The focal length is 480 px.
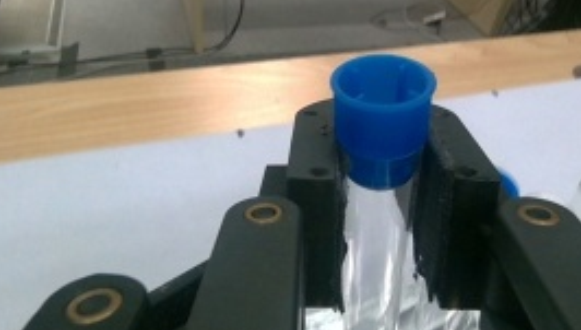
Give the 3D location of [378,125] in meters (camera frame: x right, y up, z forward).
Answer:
(0.016, 0.007, 0.084)

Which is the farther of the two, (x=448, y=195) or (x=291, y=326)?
(x=448, y=195)

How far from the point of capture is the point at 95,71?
148.6 centimetres

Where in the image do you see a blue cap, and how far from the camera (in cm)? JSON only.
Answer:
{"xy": [381, 119], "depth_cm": 8.4}

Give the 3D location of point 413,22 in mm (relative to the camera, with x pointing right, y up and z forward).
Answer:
(502, 576, 1864)

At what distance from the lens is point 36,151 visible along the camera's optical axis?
30.3 centimetres

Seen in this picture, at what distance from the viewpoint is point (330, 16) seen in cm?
184.8

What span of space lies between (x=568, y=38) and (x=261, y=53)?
1.225 meters

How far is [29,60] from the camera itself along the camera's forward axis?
149.3 centimetres

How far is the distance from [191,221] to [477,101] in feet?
0.744

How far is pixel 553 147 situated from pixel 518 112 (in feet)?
0.127

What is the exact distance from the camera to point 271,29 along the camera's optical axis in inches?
68.29

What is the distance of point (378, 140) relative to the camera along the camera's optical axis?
8.6 centimetres

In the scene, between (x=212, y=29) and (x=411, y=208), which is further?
(x=212, y=29)

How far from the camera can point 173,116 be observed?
13.24 inches

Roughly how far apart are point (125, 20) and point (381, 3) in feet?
3.370

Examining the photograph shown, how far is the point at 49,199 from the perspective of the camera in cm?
25.1

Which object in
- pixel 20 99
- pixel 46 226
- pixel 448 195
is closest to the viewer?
pixel 448 195
